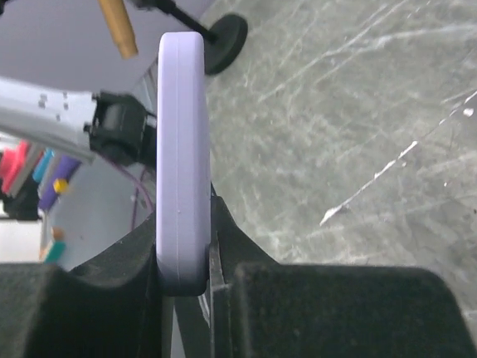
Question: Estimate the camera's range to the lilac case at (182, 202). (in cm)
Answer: Roughly 8.8 centimetres from the viewpoint.

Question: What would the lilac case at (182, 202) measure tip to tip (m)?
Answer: My estimate is 0.067 metres.

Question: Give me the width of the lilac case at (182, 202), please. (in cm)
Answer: 1.3 centimetres wide.

